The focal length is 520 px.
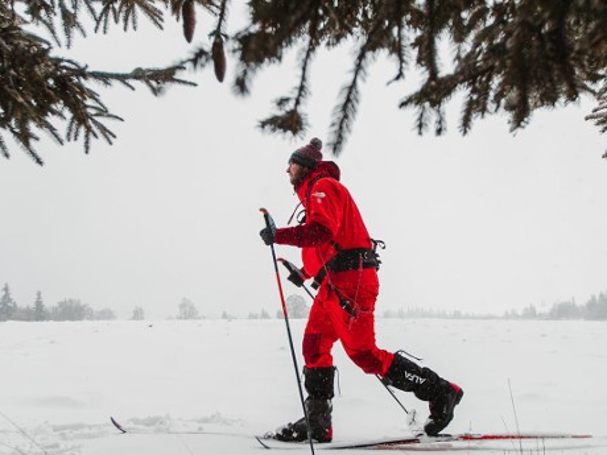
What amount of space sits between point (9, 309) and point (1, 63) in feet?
185

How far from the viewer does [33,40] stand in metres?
2.81

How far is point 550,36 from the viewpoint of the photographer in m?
1.53

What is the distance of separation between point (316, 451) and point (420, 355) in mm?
7262

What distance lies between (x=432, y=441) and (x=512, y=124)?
9.49 feet

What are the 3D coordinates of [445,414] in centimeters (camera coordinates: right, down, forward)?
(117, 154, 417)

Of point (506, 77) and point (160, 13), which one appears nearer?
point (506, 77)

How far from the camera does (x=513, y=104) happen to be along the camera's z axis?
5.88 ft

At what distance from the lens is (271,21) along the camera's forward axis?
1.58 m

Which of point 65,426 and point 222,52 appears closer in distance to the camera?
point 222,52

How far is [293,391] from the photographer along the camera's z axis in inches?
276

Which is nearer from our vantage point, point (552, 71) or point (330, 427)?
point (552, 71)

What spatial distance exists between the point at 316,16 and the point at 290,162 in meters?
3.03

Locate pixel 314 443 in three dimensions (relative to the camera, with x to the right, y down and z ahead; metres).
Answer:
(0.10, 1.74, 4.10)

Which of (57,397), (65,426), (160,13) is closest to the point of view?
(160,13)

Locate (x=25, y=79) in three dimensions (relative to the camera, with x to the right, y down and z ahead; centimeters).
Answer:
(-152, -81, 290)

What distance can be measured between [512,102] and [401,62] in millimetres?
438

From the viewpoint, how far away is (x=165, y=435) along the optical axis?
3.96 meters

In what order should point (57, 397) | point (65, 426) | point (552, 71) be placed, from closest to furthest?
1. point (552, 71)
2. point (65, 426)
3. point (57, 397)

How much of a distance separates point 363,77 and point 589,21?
2.47ft

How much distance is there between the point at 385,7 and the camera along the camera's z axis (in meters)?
1.62

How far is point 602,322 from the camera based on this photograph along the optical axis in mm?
18431

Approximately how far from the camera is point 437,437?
3.97m
